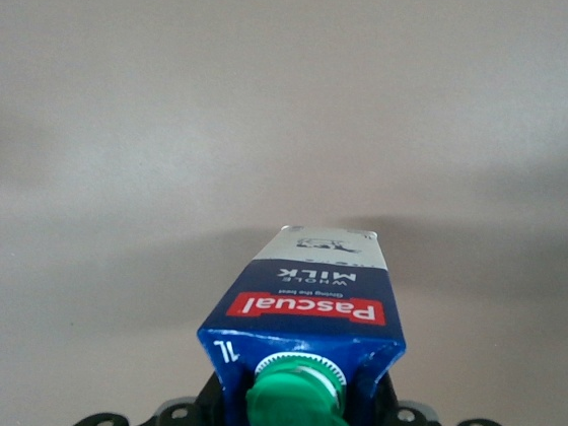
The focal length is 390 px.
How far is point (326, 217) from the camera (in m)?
0.435
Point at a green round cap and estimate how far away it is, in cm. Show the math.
Location: (296, 397)
Edge pixels: (247, 397), (345, 422)
Size in pixels = √((345 − 247)² + (422 − 397)²) = 101 px
Physical size ≈ 3.2 cm
Depth = focal length × physical size / size in pixels = 390 × 3.2 / 101 = 12.4 cm
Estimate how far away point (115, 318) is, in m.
0.462
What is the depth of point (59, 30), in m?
0.403
